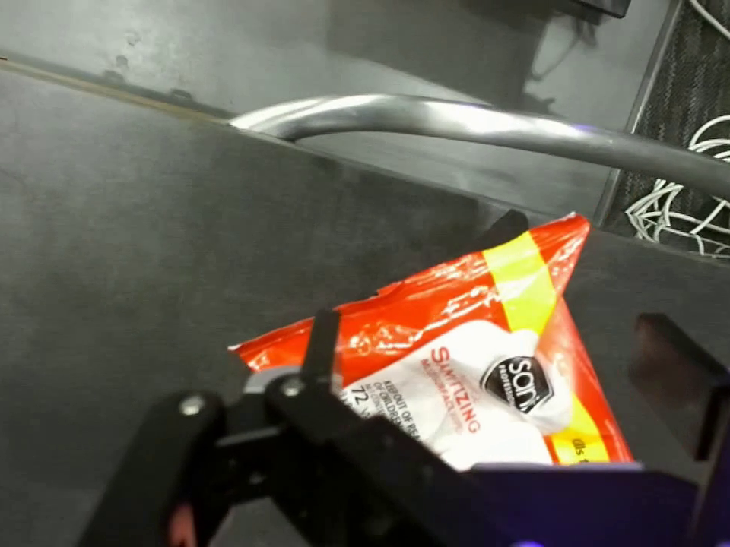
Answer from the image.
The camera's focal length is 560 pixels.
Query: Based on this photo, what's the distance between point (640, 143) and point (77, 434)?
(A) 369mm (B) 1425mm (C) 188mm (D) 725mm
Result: A
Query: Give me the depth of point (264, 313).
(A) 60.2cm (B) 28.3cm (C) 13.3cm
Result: B
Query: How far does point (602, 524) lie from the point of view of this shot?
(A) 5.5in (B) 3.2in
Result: B
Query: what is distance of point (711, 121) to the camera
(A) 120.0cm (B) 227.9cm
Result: A
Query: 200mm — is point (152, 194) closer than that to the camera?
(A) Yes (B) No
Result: B
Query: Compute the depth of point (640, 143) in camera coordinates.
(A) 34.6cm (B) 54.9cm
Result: A
